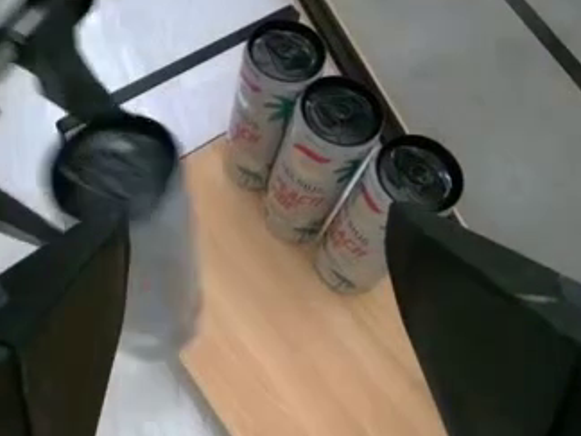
Input: Based on this wrist cam shot, is the tall white canned beverage seen at (338,121) left of where the TCP is now? Write 1 for yes and 0 for no.
Output: 0
Input: What forward distance along the approach axis separates the fingertips from the tall white canned beverage seen at (338,121)?
Output: 10.0 inches
